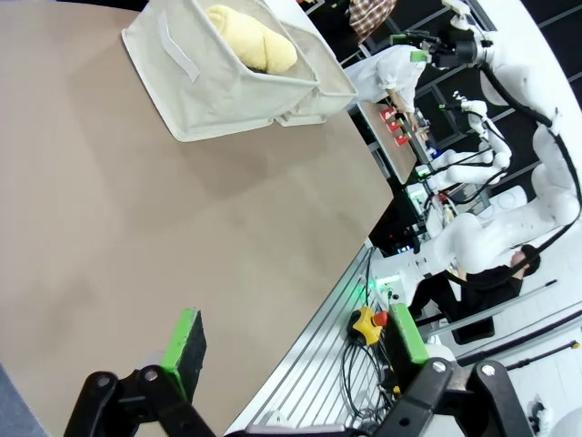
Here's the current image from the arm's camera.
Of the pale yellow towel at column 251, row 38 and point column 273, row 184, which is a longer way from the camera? point column 273, row 184
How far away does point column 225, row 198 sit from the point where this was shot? around 45 centimetres
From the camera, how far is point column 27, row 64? around 26 centimetres
